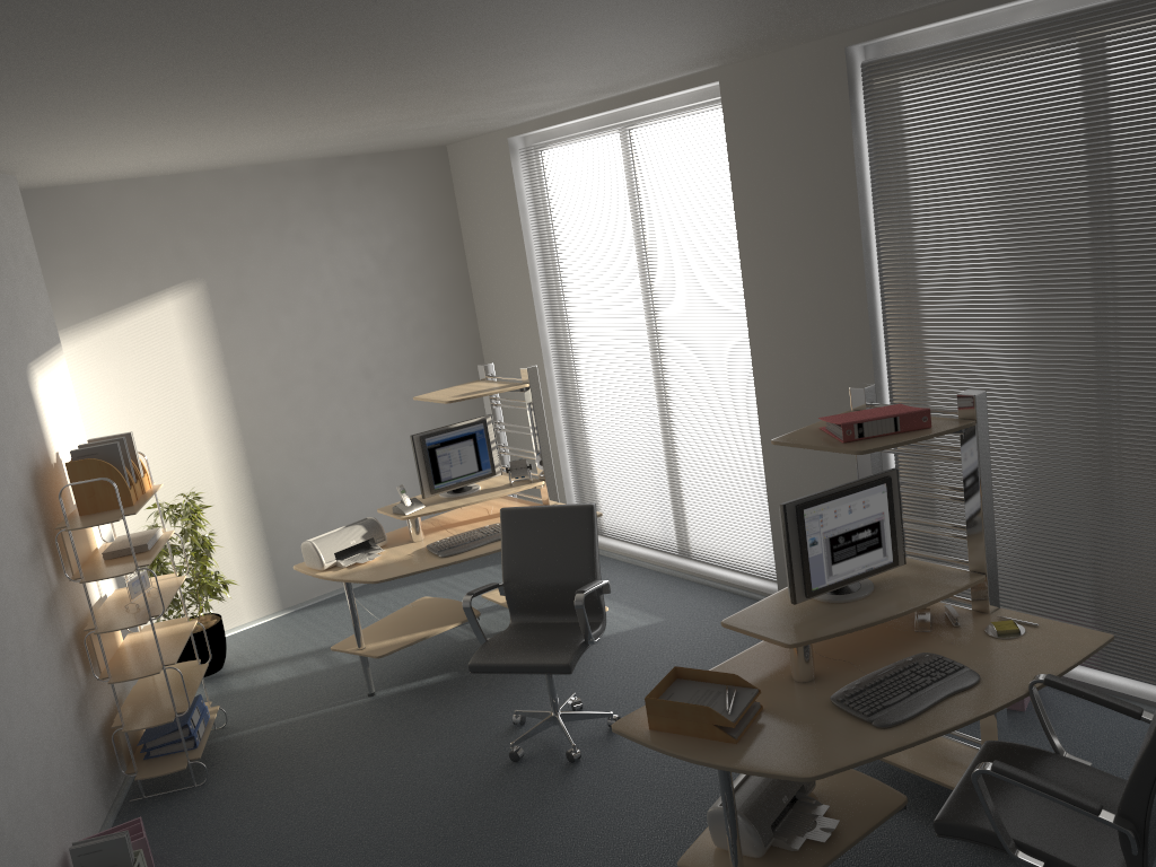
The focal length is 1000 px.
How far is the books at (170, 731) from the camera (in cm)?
502.6
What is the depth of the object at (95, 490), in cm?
469.3
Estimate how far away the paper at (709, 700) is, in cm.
326.6
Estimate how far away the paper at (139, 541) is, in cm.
493.0
